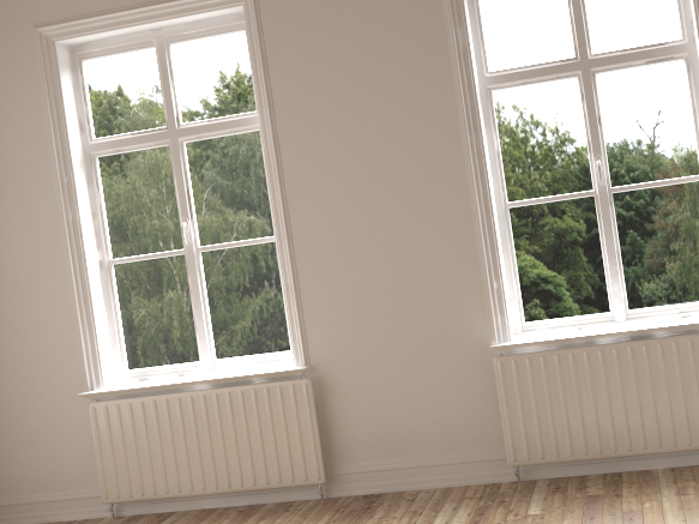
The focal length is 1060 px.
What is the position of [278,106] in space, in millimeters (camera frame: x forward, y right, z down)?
(5333, -353, -782)

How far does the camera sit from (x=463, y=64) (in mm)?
5105

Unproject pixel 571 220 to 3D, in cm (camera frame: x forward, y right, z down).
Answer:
(521, 110, -21)

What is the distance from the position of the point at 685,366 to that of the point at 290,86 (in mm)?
2331

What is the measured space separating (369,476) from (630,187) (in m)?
1.92

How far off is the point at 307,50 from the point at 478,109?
0.91m

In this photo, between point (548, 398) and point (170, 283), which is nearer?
point (548, 398)

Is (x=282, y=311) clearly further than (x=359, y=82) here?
Yes

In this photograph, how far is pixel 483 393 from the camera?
5161 millimetres

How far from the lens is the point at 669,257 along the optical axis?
5.11m

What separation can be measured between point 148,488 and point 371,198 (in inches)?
74.4

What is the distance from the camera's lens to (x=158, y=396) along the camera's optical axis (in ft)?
18.1

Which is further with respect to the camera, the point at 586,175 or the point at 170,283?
the point at 170,283

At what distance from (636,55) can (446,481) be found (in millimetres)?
2264

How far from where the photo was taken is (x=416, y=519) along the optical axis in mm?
4722

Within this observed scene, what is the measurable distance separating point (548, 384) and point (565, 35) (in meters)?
1.70

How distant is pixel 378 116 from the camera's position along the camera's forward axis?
17.1 feet

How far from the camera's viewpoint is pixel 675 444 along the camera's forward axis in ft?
16.0

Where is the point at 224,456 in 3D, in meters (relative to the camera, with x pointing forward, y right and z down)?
(5.42, -0.63, 0.98)

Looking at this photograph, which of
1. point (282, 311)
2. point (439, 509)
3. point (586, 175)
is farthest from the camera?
point (282, 311)

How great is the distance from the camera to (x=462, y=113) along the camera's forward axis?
16.7 feet

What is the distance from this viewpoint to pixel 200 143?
18.6 feet

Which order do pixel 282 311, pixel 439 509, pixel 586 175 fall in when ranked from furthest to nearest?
pixel 282 311, pixel 586 175, pixel 439 509
